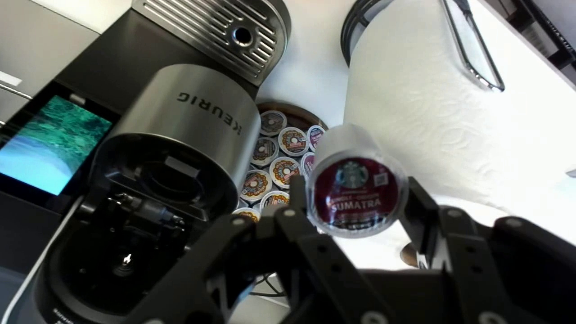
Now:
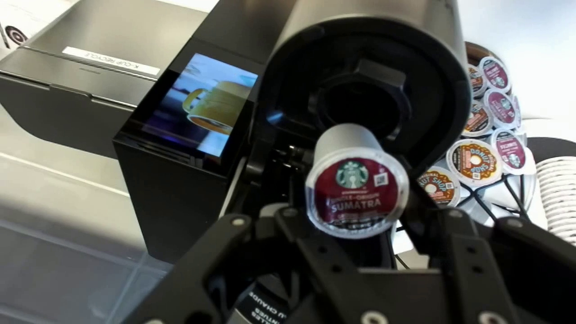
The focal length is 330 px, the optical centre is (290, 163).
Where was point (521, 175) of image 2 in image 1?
hidden
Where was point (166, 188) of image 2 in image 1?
[3, 212]
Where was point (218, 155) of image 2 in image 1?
[56, 193]
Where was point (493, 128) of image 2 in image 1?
hidden
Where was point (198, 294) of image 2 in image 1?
on the gripper
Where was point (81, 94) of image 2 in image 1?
out of view
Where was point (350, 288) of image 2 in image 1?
on the gripper
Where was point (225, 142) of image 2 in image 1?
[65, 183]
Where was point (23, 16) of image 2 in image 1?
out of view
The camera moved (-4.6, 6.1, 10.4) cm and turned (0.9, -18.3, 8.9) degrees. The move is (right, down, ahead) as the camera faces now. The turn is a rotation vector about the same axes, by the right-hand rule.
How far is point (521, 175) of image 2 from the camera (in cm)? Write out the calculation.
Match in image 1: hidden, so can't triangulate
Estimated depth ≈ 35.5 cm
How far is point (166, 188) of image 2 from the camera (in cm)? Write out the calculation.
Match in image 1: (3, 212)
Lens distortion: small
With the camera's turn undone = (3, 212) rotated by (-0.9, 18.3, -8.9) degrees = (160, 237)
Shift in y = 237 - 188 = 49 px
Pixels from centre = 237 - 163 = 74 px
Depth = (focal length · move down - pixels from centre · move ahead) / shift = (330 · 6.1 - 74 · 10.4) / 49 = (2013 - 769.6) / 49 = 1243.4 / 49 = 25.4 cm
